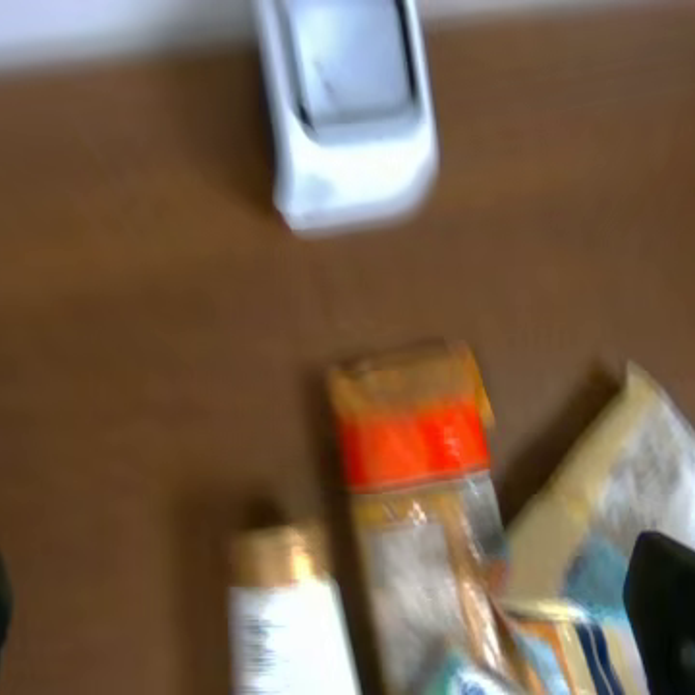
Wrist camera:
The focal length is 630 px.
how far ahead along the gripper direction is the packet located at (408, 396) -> Around 0.239 meters.
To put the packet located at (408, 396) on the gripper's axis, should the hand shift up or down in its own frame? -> Down.
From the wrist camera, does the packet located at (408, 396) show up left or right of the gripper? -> Right.
